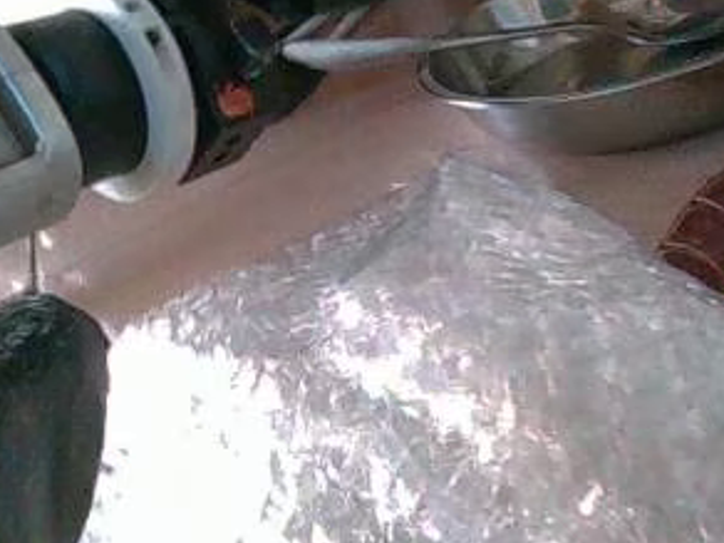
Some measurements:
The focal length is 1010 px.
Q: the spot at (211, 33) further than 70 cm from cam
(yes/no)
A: No.
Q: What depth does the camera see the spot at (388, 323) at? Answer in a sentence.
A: That's 20 cm.
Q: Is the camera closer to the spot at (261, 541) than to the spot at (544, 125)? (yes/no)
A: Yes.
